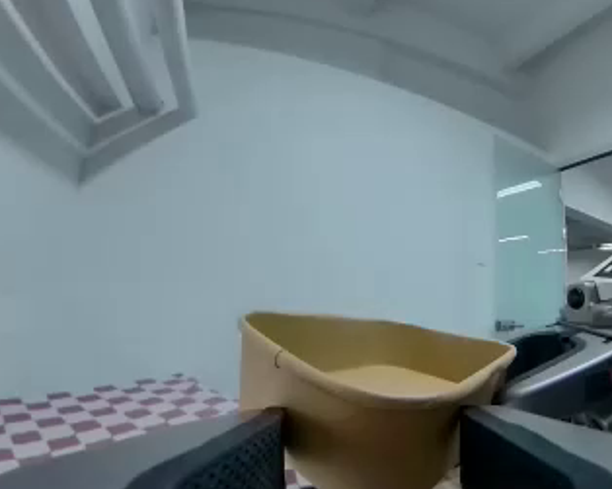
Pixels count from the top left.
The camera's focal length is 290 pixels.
(1) Distance from camera to pixel (384,277): does it exceed 10 ft?
Solution: nope
(2) Report the depth value at pixel (416,240). A rough figure will do.
Solution: 5 ft or so.
(3) Please verify whether the lens is less than 3 ft from pixel (250,65).
Solution: nope
(4) Give me the range from the camera to pixel (176,384). A rough figure will do.
Solution: Approximately 4 ft.
